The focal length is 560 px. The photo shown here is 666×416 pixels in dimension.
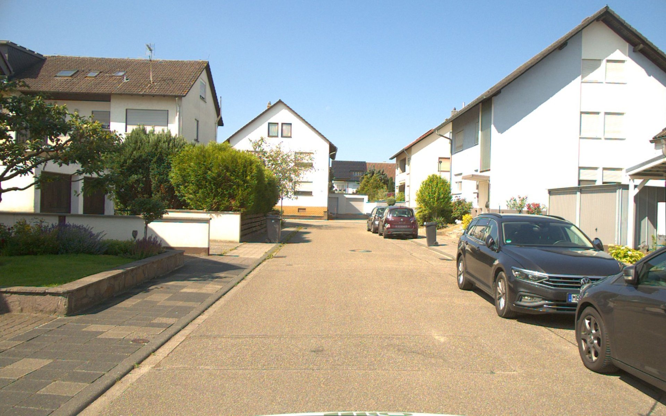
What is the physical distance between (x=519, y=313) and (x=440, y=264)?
26.0ft

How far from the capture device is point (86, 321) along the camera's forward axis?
7.11 meters

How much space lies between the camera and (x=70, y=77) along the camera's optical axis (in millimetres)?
34041

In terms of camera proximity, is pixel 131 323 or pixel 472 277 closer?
pixel 131 323

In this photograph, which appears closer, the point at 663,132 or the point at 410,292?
the point at 410,292

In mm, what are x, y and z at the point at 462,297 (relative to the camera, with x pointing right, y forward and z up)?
(2188, 9861, -1559)

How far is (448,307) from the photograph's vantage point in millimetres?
8768

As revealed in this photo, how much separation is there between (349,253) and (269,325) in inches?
436

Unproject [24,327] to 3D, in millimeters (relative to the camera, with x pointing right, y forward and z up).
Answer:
(-3725, 6653, -1391)

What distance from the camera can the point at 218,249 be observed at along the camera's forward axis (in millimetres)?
18669

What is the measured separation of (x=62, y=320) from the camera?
7081mm

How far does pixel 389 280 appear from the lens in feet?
38.5

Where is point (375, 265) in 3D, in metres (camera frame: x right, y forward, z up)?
(0.97, 14.60, -1.51)

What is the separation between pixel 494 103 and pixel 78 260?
2379cm

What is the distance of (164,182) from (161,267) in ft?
40.8

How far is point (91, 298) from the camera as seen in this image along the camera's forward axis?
25.7 feet

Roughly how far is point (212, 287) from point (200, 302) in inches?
60.2

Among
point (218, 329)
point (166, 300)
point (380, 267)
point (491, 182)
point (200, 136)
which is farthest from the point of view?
point (200, 136)

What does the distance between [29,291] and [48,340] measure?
1.37m

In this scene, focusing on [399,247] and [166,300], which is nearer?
[166,300]

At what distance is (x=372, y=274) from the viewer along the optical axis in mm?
12580

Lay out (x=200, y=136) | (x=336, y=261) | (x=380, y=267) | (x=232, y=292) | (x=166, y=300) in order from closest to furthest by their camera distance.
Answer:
(x=166, y=300), (x=232, y=292), (x=380, y=267), (x=336, y=261), (x=200, y=136)

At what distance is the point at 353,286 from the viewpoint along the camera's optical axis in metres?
10.7
